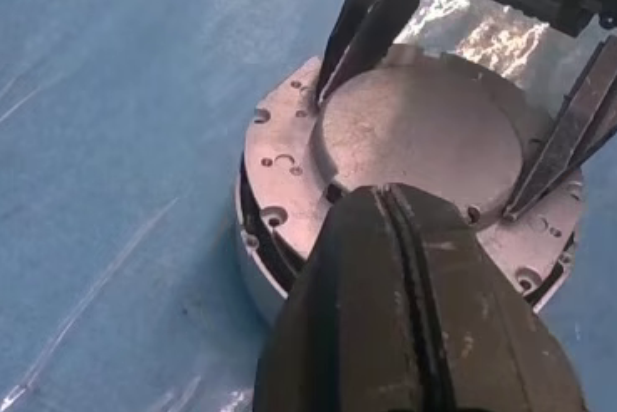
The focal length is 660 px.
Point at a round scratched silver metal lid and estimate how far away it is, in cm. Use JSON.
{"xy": [432, 123], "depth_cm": 17.6}
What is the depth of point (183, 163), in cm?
21.6
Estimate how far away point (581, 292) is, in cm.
20.2
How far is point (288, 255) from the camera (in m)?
0.161
